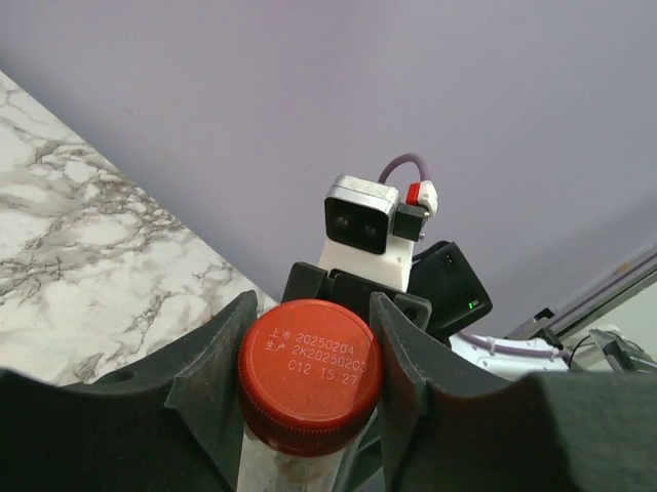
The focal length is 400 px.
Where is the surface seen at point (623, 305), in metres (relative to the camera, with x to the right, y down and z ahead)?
(0.483, 0.091, 0.658)

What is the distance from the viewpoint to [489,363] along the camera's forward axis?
1.310ft

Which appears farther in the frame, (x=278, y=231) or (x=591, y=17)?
(x=278, y=231)

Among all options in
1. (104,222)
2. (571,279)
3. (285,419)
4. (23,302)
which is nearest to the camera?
(285,419)

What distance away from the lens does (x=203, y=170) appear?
2.278 ft

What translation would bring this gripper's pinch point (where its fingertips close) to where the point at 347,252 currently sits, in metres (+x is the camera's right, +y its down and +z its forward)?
(0.017, -0.018, 0.109)

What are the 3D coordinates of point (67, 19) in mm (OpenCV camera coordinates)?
(-421, -368, 633)

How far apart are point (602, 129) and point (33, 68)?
909mm

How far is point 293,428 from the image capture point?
3.79 inches

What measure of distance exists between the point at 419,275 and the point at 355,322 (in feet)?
0.685

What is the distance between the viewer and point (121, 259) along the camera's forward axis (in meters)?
0.549

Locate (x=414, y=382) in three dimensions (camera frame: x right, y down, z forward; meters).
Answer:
(0.014, 0.023, 0.070)

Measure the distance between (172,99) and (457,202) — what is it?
495 mm

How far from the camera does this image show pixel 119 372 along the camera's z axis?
0.078 m

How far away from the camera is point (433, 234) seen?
0.679 meters

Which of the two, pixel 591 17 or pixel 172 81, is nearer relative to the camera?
pixel 591 17

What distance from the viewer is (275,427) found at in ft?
0.322

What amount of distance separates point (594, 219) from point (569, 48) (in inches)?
10.25

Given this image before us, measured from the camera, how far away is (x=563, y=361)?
46.8cm

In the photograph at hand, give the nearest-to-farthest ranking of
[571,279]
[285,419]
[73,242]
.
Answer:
[285,419]
[73,242]
[571,279]

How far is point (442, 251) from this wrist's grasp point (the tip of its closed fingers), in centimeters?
19.1

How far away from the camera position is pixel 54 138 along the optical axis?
618 mm

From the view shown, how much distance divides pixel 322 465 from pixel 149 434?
0.069 m

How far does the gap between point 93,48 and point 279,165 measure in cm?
35.2

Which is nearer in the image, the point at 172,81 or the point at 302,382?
the point at 302,382

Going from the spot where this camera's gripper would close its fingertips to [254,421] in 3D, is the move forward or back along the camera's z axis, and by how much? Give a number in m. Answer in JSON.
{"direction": "back", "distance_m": 0.046}

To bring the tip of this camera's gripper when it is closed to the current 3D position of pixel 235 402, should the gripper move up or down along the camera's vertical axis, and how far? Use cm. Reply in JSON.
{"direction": "down", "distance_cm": 2.4}
